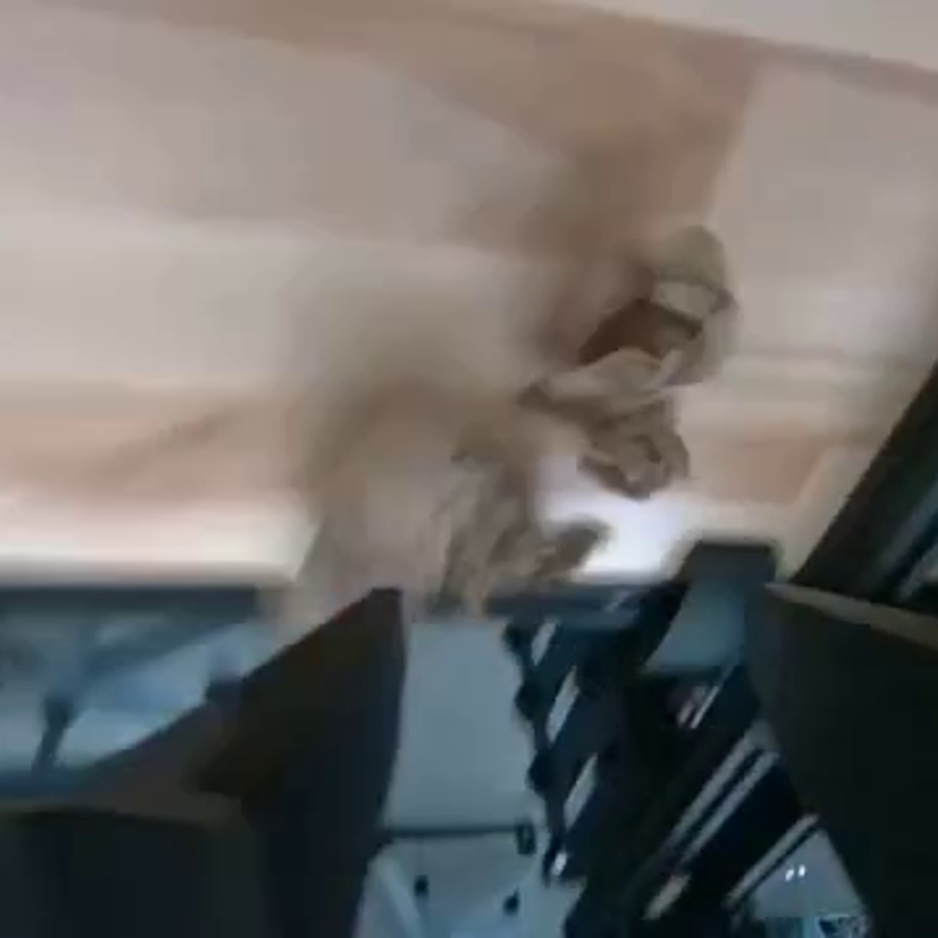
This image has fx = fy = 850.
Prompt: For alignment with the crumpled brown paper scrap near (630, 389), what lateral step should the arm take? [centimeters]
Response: Right by 1.9 cm

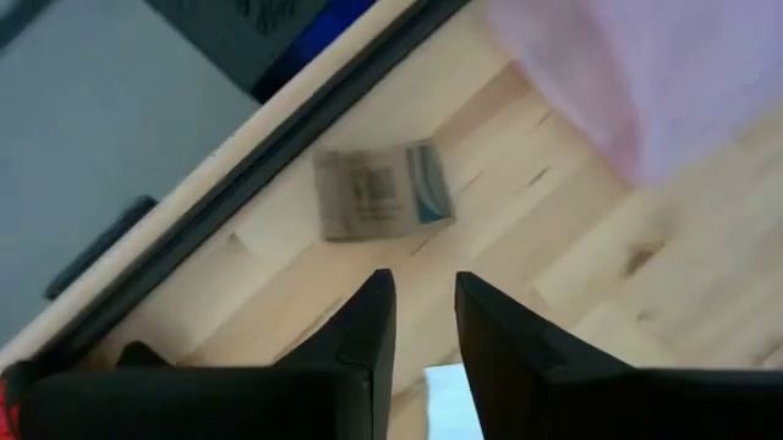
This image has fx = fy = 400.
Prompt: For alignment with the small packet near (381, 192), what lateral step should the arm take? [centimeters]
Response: Left by 2.0 cm

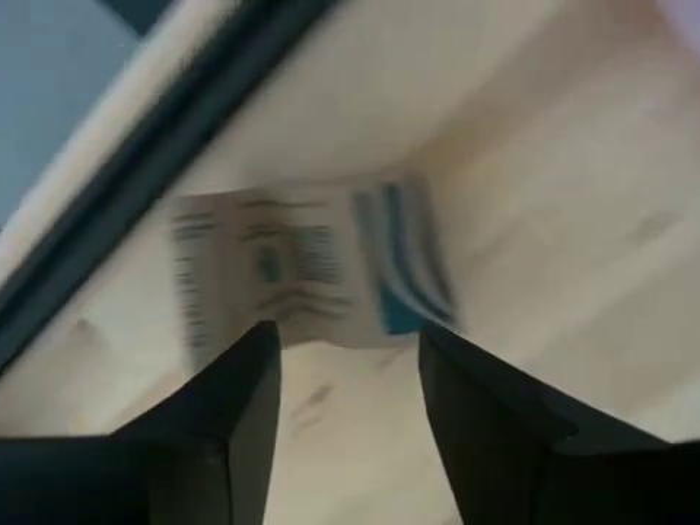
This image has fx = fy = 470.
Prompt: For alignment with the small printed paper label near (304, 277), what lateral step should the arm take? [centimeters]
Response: Left by 1.4 cm

